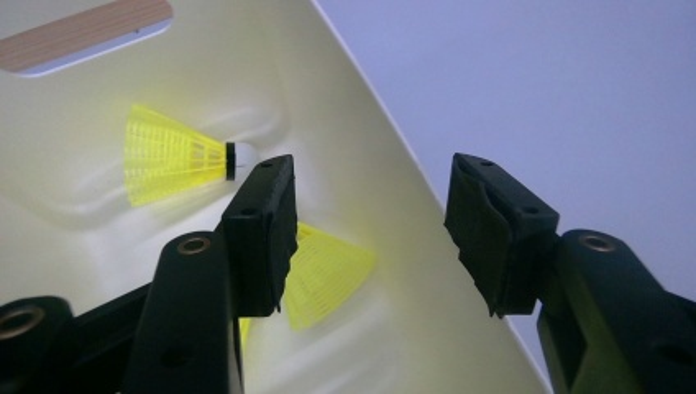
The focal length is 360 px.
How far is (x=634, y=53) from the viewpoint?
13.28 inches

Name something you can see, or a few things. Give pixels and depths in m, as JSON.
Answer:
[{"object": "bin", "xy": [386, 343], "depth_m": 0.238}]

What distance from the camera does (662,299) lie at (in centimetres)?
5.9

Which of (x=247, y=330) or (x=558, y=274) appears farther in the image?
(x=247, y=330)

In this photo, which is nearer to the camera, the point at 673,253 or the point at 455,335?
the point at 455,335

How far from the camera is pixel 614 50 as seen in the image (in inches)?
13.23

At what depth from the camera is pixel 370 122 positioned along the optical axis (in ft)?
0.944

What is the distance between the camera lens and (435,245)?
263 mm

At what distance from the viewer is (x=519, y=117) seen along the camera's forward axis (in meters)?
0.303

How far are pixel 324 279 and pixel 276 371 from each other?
6.5 centimetres

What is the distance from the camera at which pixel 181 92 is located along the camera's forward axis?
0.238 metres

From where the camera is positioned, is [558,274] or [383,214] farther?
[383,214]

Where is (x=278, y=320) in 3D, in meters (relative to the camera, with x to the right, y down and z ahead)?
(-0.045, 0.083, 0.236)

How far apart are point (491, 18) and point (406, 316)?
11.10 inches

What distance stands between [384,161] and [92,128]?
0.201 m

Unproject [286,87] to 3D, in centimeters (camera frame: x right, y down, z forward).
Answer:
(-4.8, -8.6, 28.2)

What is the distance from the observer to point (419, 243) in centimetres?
26.2

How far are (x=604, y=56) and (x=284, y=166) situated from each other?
37.0cm
